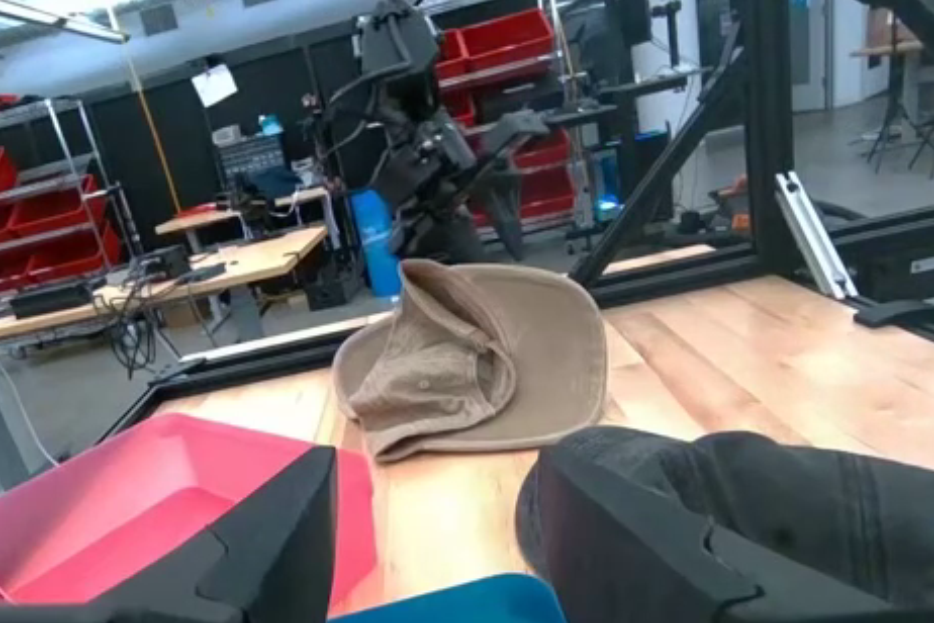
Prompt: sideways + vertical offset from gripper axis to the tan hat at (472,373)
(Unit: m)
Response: 0.062 m to the right, 0.133 m down

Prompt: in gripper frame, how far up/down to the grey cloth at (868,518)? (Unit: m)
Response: 0.111 m down

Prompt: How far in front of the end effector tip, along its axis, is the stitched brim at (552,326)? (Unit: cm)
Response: ~41.9 cm

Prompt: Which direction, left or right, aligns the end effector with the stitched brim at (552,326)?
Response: right

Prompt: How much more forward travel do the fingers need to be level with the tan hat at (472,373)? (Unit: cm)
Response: ~40.6 cm

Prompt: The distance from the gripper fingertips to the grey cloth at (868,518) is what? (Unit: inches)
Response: ~11.3 in

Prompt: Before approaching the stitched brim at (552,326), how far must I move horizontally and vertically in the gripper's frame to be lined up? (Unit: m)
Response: 0.128 m to the right, 0.097 m down

